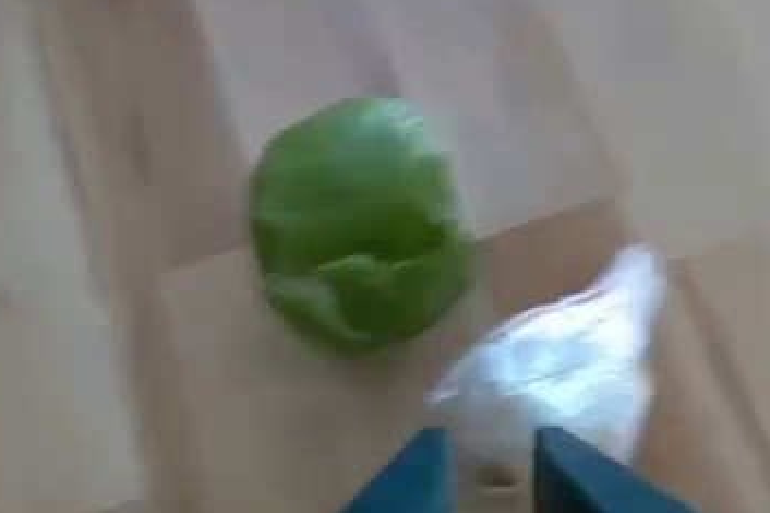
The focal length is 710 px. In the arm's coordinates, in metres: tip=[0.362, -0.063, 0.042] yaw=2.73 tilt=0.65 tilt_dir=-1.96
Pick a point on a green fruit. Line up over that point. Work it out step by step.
Green fruit: pixel (361, 221)
Spot straight below the gripper: (491, 479)
Gap right in the picture ≈ -0.025 m
Gap up in the picture ≈ 0.044 m
Picture right, in the arm's axes = (cos(yaw), sin(yaw)) = (cos(2.73), sin(2.73)) = (-0.916, 0.400)
Picture up, in the arm's axes = (-sin(yaw), cos(yaw)) = (-0.400, -0.916)
Move = gap right × picture right + gap up × picture up = -0.025 × (-0.916, 0.400) + 0.044 × (-0.400, -0.916) = (0.005, -0.050) m
Target = tip + move = (0.362, -0.063) + (0.005, -0.050) = (0.367, -0.113) m
Distance to move = √(0.005² + (-0.050)²) = 0.050 m
Lined up before moving (within 0.02 m)? 0.050 ≥ 0.02, so no
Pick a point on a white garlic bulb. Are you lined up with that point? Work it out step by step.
White garlic bulb: pixel (550, 374)
Spot straight below the gripper: (491, 479)
Gap right in the picture ≈ 0.010 m
Gap up in the picture ≈ 0.019 m
Picture right, in the arm's axes = (cos(yaw), sin(yaw)) = (cos(2.73), sin(2.73)) = (-0.916, 0.400)
Picture up, in the arm's axes = (-sin(yaw), cos(yaw)) = (-0.400, -0.916)
Move = gap right × picture right + gap up × picture up = 0.010 × (-0.916, 0.400) + 0.019 × (-0.400, -0.916) = (-0.017, -0.013) m
Target = tip + move = (0.362, -0.063) + (-0.017, -0.013) = (0.345, -0.076) m
Distance to move = √((-0.017)² + (-0.013)²) = 0.021 m
Lined up (within 0.02 m)? 0.021 ≥ 0.02, so no
